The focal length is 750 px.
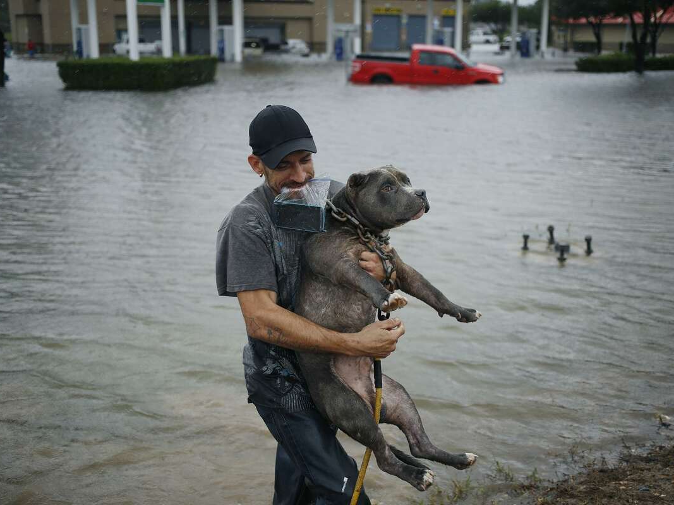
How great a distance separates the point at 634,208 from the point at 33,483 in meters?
8.59

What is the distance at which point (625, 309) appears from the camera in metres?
7.01

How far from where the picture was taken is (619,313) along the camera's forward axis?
22.7 ft

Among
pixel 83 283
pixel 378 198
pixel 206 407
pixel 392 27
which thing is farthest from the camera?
pixel 392 27

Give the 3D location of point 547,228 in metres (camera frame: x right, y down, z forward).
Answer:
(2.51, -0.28, 8.89)

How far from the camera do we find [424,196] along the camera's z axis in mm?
3010

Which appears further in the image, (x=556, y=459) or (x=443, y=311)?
(x=556, y=459)

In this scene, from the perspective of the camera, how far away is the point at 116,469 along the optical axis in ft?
15.6

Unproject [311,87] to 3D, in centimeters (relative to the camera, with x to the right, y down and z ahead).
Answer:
(-98, -638, 2897)

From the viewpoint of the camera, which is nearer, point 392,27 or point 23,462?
point 23,462

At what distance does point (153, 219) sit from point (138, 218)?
211 millimetres

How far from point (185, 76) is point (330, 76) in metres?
7.47

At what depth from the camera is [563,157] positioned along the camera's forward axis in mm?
14238

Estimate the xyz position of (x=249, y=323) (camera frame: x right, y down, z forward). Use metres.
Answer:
(-0.35, 0.29, 3.05)

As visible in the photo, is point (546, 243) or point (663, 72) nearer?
point (546, 243)

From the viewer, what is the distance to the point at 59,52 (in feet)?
191

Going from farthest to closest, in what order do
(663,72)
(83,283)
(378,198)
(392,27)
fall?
(392,27)
(663,72)
(83,283)
(378,198)

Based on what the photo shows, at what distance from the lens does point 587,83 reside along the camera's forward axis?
30.6 m

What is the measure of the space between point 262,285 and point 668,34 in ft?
229

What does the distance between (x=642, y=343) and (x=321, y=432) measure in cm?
407

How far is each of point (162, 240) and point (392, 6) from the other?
6270cm

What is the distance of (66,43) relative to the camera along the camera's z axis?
2269 inches

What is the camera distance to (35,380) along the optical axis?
585 centimetres
